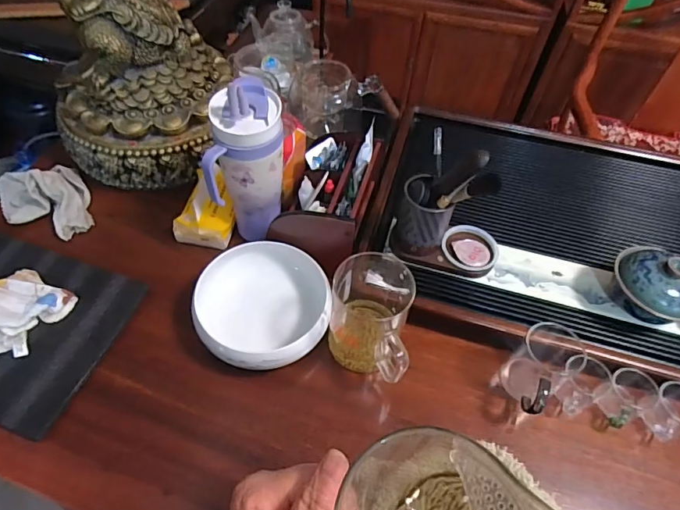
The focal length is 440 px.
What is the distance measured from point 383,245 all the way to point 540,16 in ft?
5.342

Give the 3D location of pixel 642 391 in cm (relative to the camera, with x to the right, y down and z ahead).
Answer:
(42.0, 19.0, 64.4)

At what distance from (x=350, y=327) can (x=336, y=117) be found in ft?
1.418

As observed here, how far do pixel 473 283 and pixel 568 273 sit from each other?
0.158m

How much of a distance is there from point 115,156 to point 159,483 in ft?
1.772

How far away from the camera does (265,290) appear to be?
659 millimetres

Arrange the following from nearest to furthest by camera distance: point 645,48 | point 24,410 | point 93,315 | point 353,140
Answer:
point 24,410 < point 93,315 < point 353,140 < point 645,48

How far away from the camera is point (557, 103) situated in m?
1.993

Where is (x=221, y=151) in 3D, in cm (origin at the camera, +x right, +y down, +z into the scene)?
(-16.1, -13.9, 58.9)

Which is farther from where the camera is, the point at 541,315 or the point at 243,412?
the point at 541,315

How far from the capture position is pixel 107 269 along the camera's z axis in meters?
0.690

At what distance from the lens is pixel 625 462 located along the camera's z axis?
60.2cm

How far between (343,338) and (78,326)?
38.9cm

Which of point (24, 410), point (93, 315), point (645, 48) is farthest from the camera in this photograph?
point (645, 48)

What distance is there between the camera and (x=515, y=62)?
1.989 m

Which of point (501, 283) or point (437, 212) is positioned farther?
point (501, 283)

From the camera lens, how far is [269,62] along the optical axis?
1114 mm

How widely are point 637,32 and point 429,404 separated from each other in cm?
190.1

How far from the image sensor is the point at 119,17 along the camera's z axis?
2.270 feet

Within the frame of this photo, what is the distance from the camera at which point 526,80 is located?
2004 millimetres

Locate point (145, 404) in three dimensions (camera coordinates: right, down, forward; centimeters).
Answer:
(-25.9, 19.8, 57.6)

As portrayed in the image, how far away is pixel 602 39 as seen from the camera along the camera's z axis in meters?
1.338

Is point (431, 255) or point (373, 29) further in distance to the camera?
point (373, 29)
